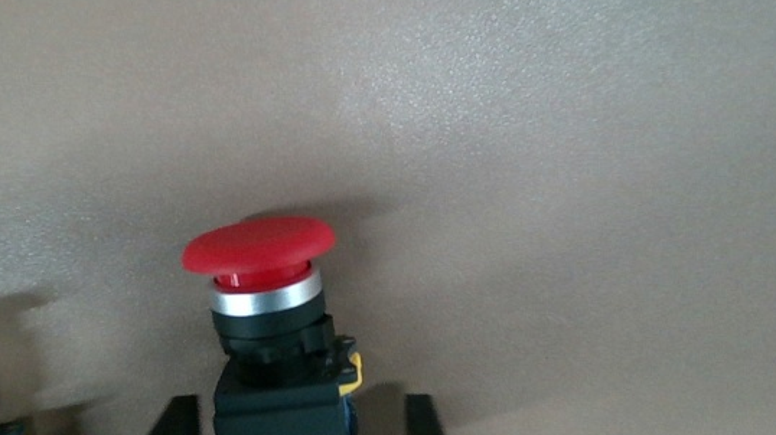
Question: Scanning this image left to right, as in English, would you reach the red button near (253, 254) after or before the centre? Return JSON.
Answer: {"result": "before"}

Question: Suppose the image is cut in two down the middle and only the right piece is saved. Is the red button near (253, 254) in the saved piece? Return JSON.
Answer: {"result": "no"}

